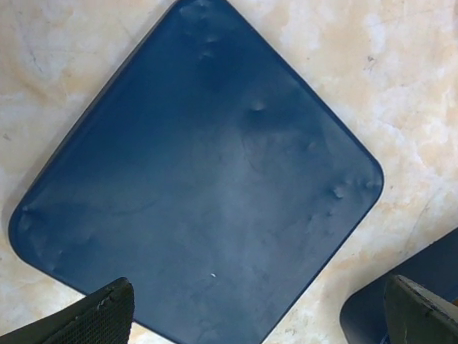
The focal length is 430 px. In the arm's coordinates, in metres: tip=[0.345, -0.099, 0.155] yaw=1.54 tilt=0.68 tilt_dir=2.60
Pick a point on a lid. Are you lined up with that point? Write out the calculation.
Lid: at (206, 188)
Going straight down, the gripper lands at: (182, 206)
Error right in the image ≈ 0.016 m
Error up in the image ≈ 0.010 m
Image right, in the arm's axes = (cos(yaw), sin(yaw)) = (cos(1.54), sin(1.54)) = (0.031, 1.000)
Image up, in the arm's axes = (-sin(yaw), cos(yaw)) = (-1.000, 0.031)
Move = error right * image right + error up * image up = 0.016 * (0.031, 1.000) + 0.010 * (-1.000, 0.031) = (-0.010, 0.016) m
New position = tip + move = (0.345, -0.099) + (-0.010, 0.016) = (0.335, -0.083) m
Distance to move = sqrt((-0.010)^2 + 0.016^2) = 0.019 m
Lined up (within 0.02 m)? 0.019 < 0.02, so yes
